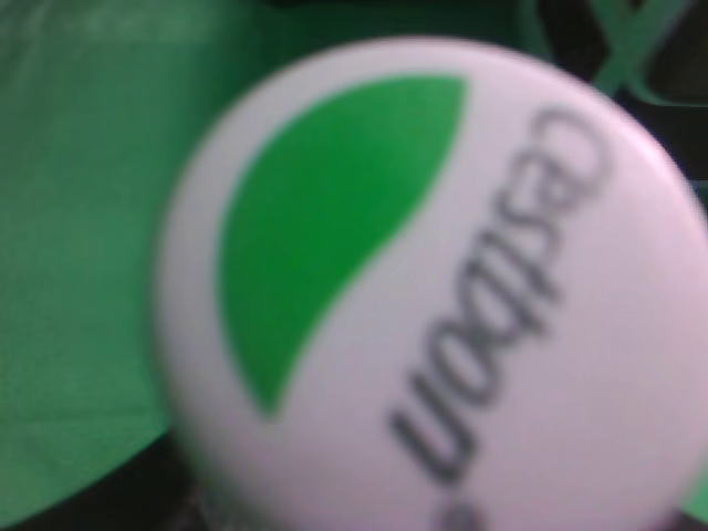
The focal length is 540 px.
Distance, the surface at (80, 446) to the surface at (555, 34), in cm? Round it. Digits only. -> 49
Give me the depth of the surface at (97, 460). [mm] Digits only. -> 312
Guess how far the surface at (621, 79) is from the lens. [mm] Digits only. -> 384
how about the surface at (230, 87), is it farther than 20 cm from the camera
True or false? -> True
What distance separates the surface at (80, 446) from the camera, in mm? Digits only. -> 315
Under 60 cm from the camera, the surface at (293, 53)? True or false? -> True
